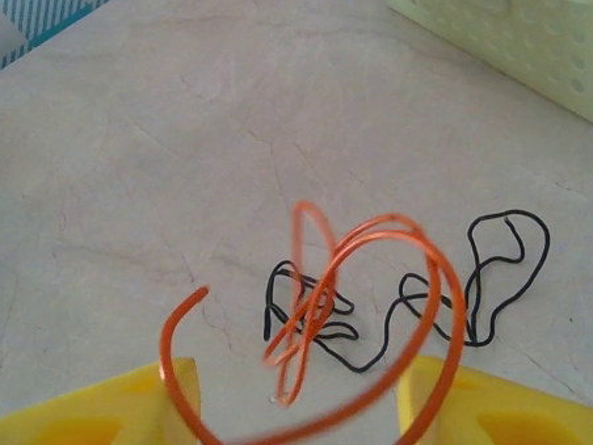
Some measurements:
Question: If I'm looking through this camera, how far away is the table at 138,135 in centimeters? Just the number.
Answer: 39.4

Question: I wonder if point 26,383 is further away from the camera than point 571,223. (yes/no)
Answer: yes

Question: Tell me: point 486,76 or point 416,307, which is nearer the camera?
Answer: point 416,307

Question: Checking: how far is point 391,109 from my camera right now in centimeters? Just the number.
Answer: 31.7

